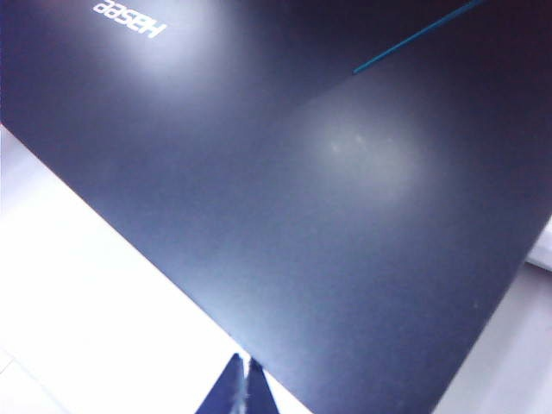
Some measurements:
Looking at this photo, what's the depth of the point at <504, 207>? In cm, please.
10.4cm
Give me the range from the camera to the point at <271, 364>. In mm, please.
92mm
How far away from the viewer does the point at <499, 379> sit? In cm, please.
12.2cm
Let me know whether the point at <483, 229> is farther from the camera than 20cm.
no
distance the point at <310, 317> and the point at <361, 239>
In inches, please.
1.0in
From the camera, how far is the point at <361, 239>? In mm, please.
105mm
